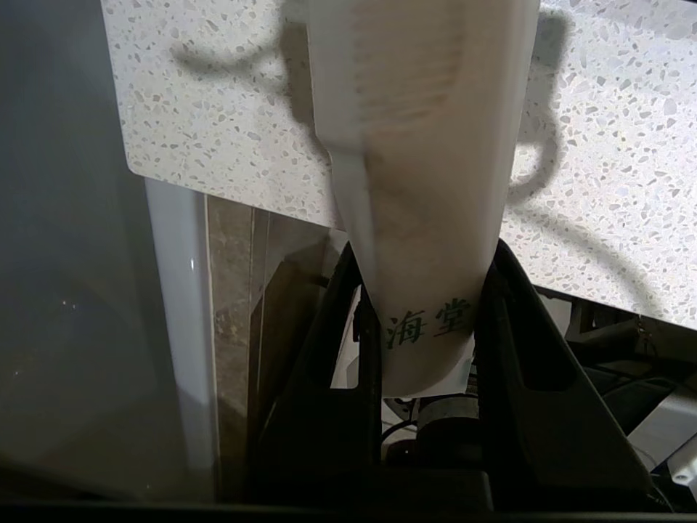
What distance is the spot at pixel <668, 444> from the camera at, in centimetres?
41.5

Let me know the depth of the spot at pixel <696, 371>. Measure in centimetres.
41.0

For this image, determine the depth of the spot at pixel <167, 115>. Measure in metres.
0.258

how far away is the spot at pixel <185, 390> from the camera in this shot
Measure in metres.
0.804

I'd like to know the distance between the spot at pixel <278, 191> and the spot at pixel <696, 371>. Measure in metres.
0.412

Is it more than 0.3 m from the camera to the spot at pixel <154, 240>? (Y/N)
Y.

